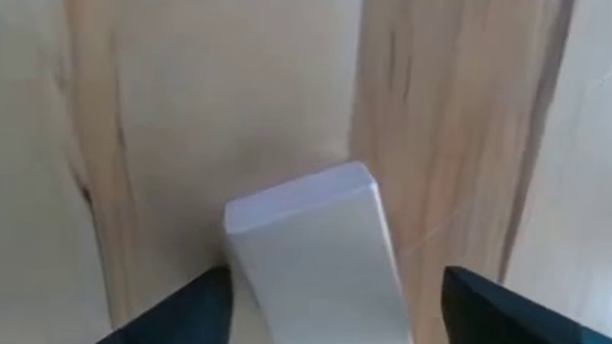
Question: please estimate depth for the pale tan block @ 326,301
Answer: About 3.9 inches.

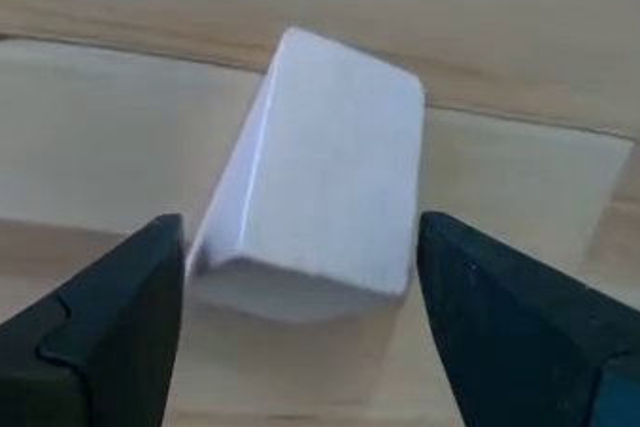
Question: please estimate depth for the pale wooden block @ 318,170
Answer: About 3.9 inches.

